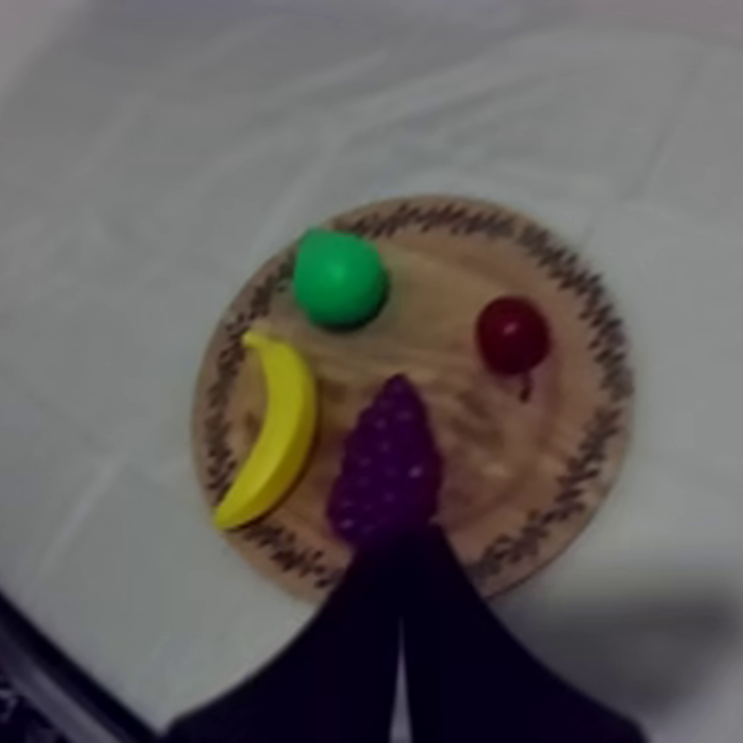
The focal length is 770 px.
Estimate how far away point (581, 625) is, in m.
0.43
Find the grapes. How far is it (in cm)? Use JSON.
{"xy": [384, 465], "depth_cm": 44.4}
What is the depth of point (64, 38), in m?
0.82
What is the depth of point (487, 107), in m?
0.61
